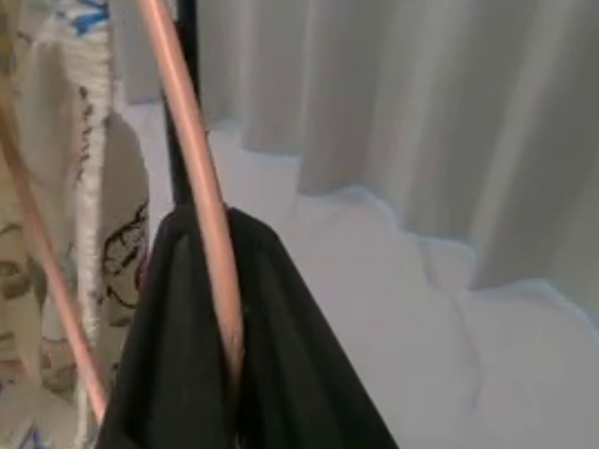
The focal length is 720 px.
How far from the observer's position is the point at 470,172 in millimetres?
1438

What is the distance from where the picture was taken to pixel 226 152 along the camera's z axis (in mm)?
1714

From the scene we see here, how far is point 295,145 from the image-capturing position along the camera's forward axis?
168.6 centimetres

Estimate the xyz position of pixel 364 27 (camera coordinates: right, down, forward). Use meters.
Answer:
(0.110, -0.358, 1.368)

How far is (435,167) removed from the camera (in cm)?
145.2

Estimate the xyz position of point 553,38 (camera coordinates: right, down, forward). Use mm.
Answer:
(369, -277, 1177)

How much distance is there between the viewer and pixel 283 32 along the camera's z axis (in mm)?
1481

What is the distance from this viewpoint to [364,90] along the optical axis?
1464 mm

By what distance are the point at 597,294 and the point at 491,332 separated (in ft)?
0.634

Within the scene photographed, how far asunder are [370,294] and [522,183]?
13.56 inches

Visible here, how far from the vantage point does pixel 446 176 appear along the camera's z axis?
145.7 centimetres

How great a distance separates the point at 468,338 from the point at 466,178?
0.987 feet

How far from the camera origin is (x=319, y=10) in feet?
4.422

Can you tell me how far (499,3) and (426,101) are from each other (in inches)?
8.90

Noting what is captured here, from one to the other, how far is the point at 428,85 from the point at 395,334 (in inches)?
18.13

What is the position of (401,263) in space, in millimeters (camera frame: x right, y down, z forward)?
(198, 80, 1525)

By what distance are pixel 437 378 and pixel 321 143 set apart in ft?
1.736

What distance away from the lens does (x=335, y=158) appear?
158.3cm
